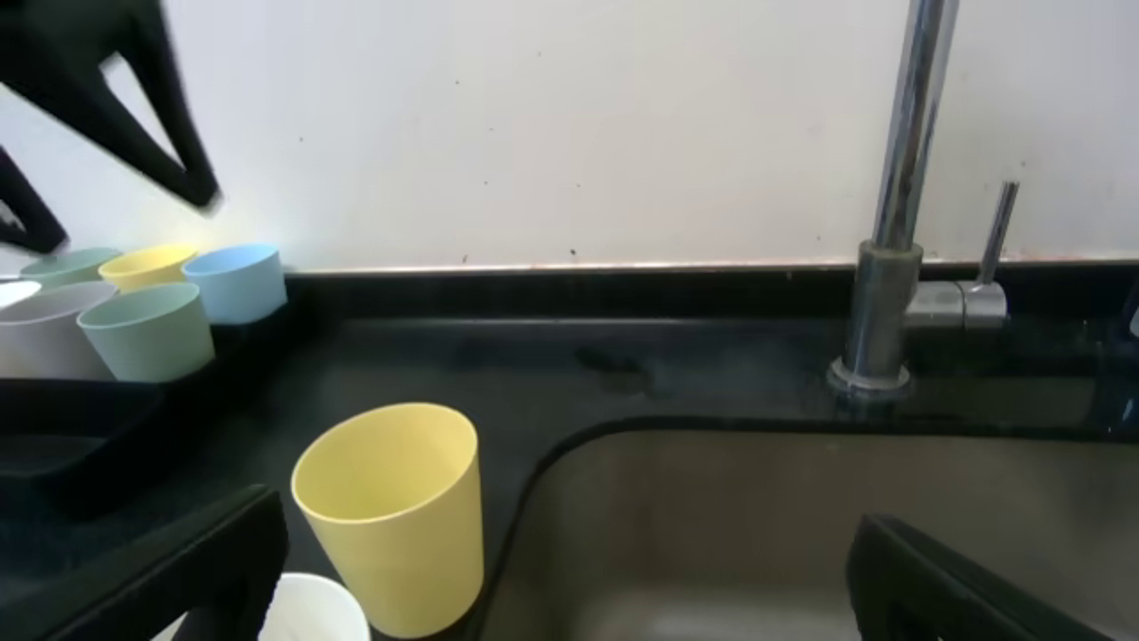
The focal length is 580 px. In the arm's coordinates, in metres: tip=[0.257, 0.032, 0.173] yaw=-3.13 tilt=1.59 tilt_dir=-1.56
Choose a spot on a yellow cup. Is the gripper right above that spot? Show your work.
Yellow cup: pixel (394, 519)
Going straight down, the gripper lands: below the picture
Error right in the picture ≈ -0.074 m
Error up in the picture ≈ 0.084 m
Picture right, in the arm's axes = (cos(yaw), sin(yaw)) = (cos(-3.13), sin(-3.13)) = (-1.000, -0.012)
Picture up, in the arm's axes = (-sin(yaw), cos(yaw)) = (0.012, -1.000)
Move = error right × picture right + error up × picture up = -0.074 × (-1.000, -0.012) + 0.084 × (0.012, -1.000) = (0.075, -0.083) m
Goal = tip + move = (0.257, 0.032) + (0.075, -0.083) = (0.332, -0.051) m
Length of the move = √(0.075² + (-0.083)²) = 0.112 m
Lined up (within 0.02 m)? 0.112 ≥ 0.02, so no
